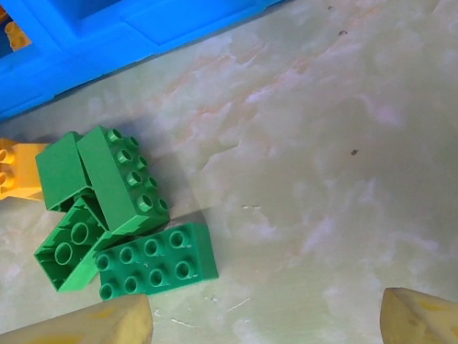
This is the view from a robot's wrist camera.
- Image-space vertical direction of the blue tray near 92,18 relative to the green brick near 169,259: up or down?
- up
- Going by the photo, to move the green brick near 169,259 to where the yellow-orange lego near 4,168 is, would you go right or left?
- left
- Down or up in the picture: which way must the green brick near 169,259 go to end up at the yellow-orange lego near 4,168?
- up
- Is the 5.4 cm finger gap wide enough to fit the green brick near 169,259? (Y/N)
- Y
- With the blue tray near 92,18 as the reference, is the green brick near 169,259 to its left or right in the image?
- right
